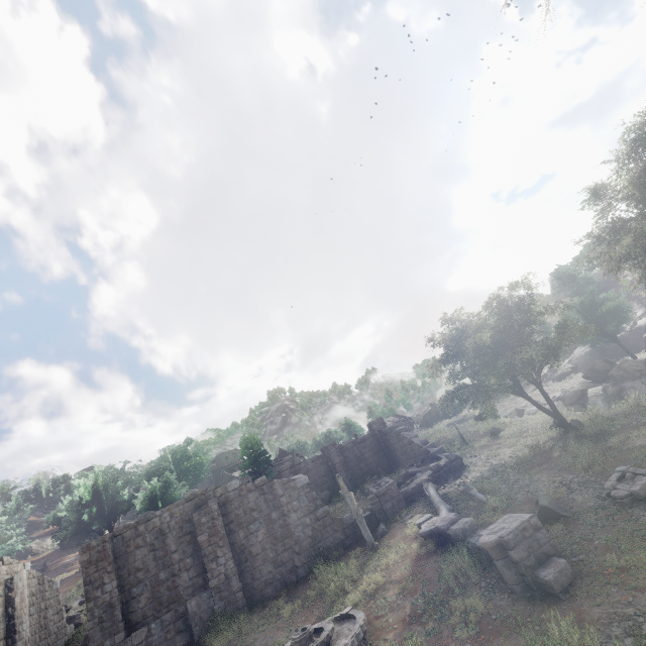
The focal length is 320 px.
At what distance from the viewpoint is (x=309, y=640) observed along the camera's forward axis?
33.3ft

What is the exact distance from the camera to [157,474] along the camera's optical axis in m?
53.3

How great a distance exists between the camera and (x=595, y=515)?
10672mm

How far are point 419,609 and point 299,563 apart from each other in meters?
8.37

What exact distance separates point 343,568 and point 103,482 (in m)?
50.9

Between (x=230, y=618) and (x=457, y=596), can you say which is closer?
(x=457, y=596)

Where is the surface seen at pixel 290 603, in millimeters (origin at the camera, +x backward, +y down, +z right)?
(-14500, 12574, -1473)

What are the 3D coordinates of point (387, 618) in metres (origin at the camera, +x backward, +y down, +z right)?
(-10.60, 9.69, 2.10)

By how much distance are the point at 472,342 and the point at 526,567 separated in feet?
40.8

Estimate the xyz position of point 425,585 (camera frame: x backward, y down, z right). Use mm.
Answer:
(-11109, 9044, 3524)

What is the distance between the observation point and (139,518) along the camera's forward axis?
16.5m

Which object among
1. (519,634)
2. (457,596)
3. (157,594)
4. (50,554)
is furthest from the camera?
(50,554)

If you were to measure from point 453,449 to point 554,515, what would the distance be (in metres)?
15.2

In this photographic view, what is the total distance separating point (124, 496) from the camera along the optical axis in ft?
172

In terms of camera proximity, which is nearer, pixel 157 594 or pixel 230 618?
pixel 230 618

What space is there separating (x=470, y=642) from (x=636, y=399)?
58.2ft

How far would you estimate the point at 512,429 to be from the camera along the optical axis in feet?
81.5

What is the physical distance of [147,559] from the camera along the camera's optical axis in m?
15.8

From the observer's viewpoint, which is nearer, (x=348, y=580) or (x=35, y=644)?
(x=348, y=580)

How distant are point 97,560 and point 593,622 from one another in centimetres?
1902

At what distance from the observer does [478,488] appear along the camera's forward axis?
54.4ft

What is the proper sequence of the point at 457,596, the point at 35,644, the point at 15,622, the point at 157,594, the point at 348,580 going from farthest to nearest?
the point at 35,644 > the point at 15,622 > the point at 157,594 > the point at 348,580 > the point at 457,596

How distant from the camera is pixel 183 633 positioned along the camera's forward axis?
47.9 ft
